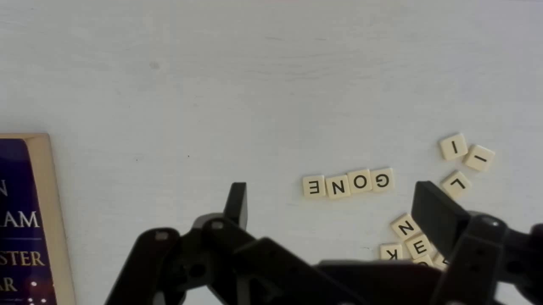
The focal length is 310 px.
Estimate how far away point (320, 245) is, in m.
0.281
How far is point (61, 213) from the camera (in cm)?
28.7
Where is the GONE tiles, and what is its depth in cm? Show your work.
Pixel: (355, 182)
Opposite edges: (303, 189), (393, 178)
Size in the image = √((393 - 303)² + (189 - 178)²) = 91 px
Physical size ≈ 7.7 cm
Depth = focal length × physical size / size in the image = 310 × 7.7 / 91 = 26.2 cm
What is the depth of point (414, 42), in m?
0.241
